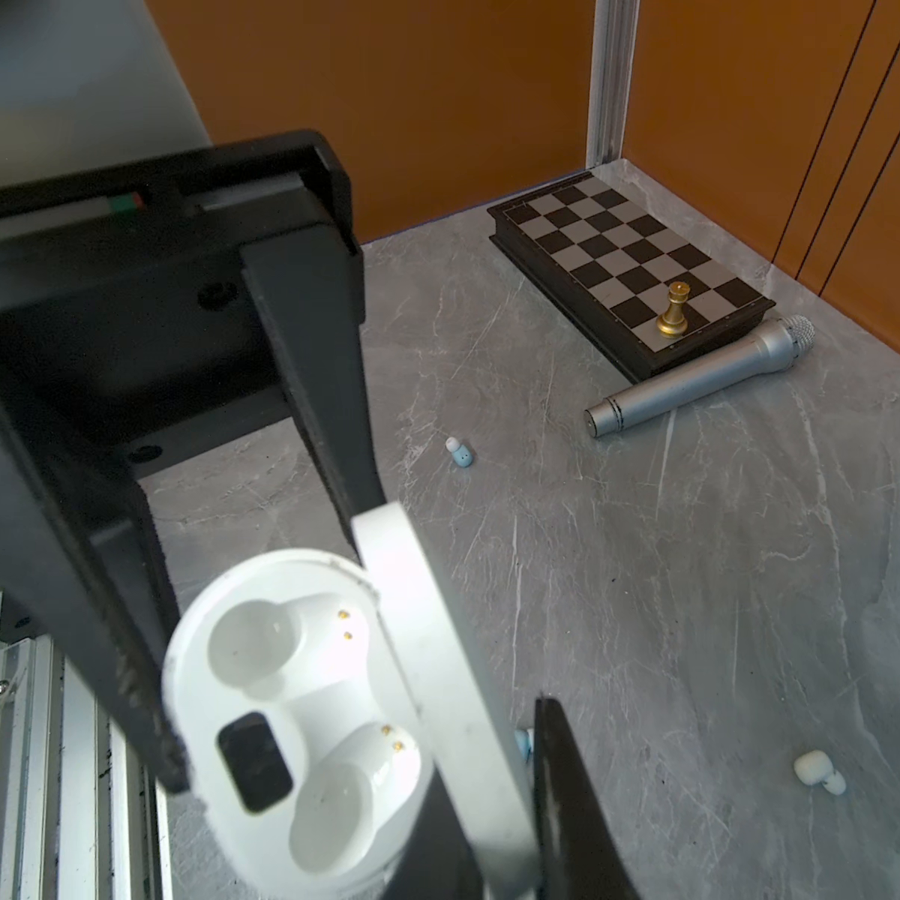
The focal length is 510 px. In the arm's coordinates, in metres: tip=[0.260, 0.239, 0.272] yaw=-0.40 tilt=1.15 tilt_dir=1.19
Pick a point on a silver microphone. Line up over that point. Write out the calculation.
Silver microphone: pixel (694, 373)
Spot straight below the gripper: (505, 722)
Error right in the image: about 0.165 m
Error up in the image: about 0.309 m
Image right, in the arm's axes = (cos(yaw), sin(yaw)) = (cos(-0.40), sin(-0.40)) = (0.921, -0.389)
Image up, in the arm's axes = (-sin(yaw), cos(yaw)) = (0.389, 0.921)
Move = error right * image right + error up * image up = 0.165 * (0.921, -0.389) + 0.309 * (0.389, 0.921) = (0.272, 0.220) m
Goal = tip + move = (0.260, 0.239) + (0.272, 0.220) = (0.532, 0.459) m
Distance to move = sqrt(0.272^2 + 0.220^2) = 0.350 m
Lined up already (within 0.02 m)? 0.350 >= 0.02, so no
